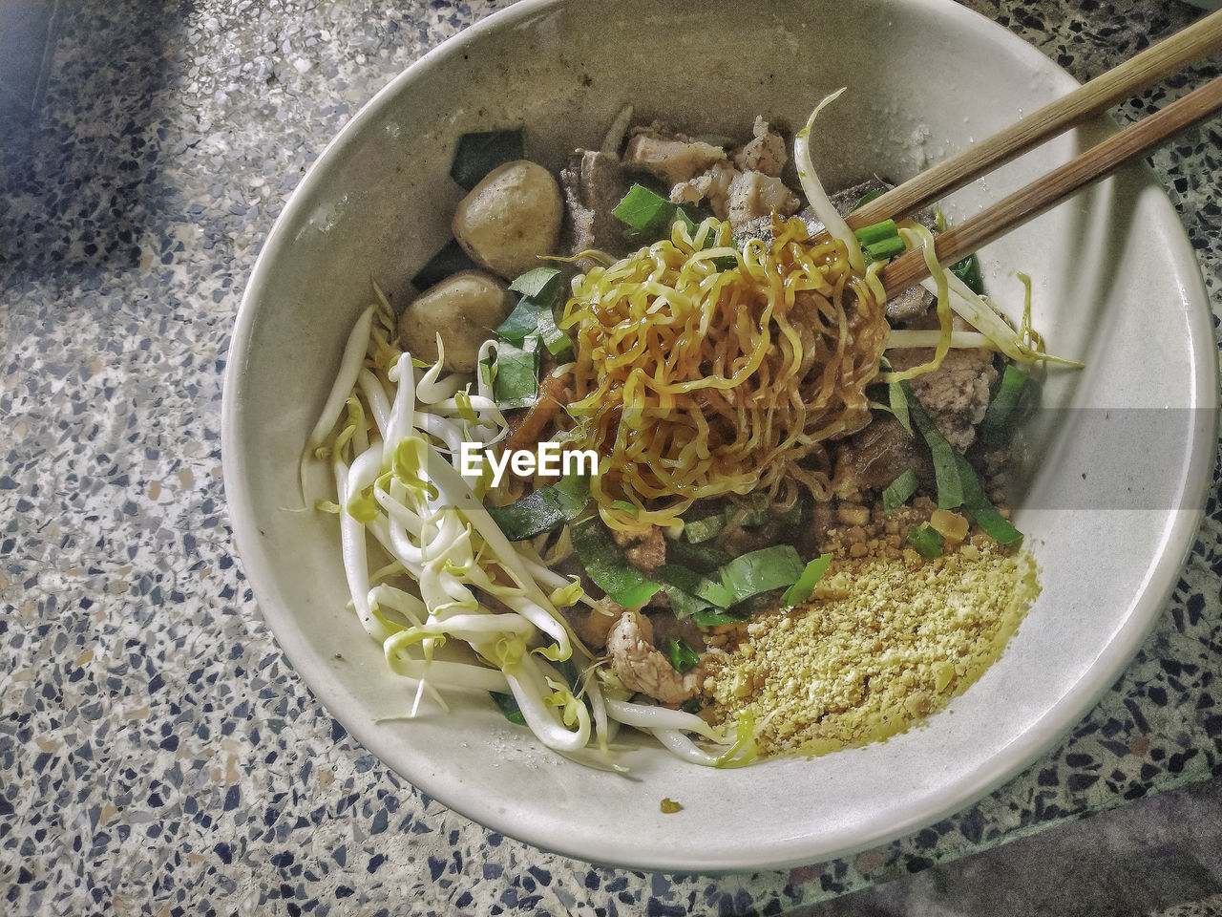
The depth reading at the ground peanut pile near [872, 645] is 22.8 centimetres.
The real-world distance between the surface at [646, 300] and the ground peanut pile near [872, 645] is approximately 7.6 centimetres.
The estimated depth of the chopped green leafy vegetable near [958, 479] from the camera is 24.3 centimetres.
